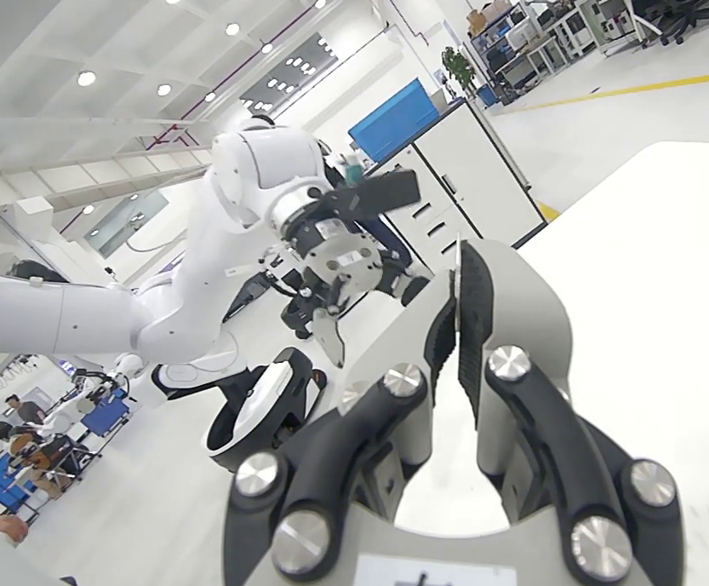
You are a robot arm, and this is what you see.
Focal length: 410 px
The spot at pixel (x=79, y=172) is at a depth of 6.3 metres.
The estimated depth of the spot at pixel (x=352, y=95) from the camera is 6.5 metres.
The range from the camera to the spot at pixel (x=405, y=222) is 2.2 metres.
The image puts the spot at pixel (x=103, y=127) at a depth of 6.1 metres.
The scene depth at the spot at pixel (x=287, y=426) is 2.2 metres.
The scene depth at the spot at pixel (x=260, y=2) is 5.7 metres.
The depth of the spot at pixel (x=648, y=30) is 3.6 metres.
The estimated distance from the spot at pixel (x=648, y=30) to the spot at pixel (x=287, y=426) is 5.2 metres.
